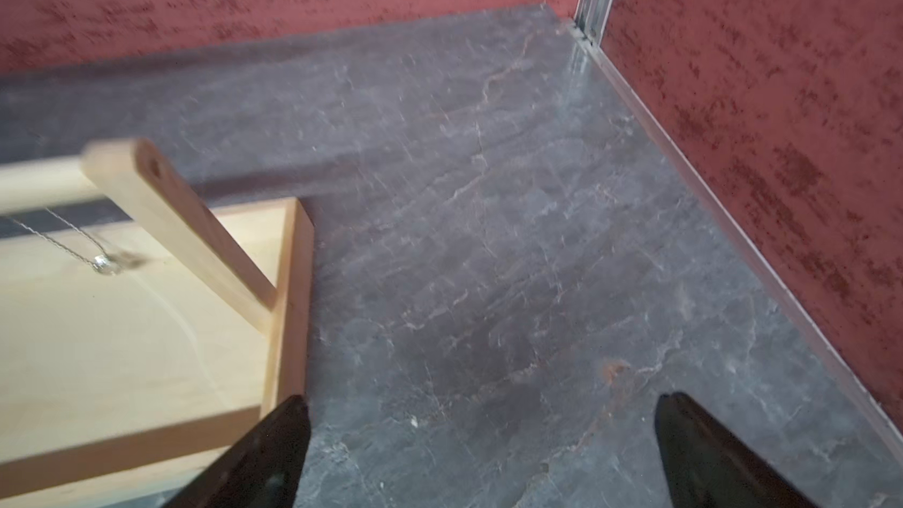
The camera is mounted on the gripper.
Relative to the gripper, how far over to the left or right is the wooden stand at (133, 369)? Roughly is fine. Reply in plain English. -> Just about 22 centimeters to the left.
Along the viewing direction, how far away is the wooden stand? Roughly is fine. Reply in plain English. -> Somewhere near 22 centimeters.
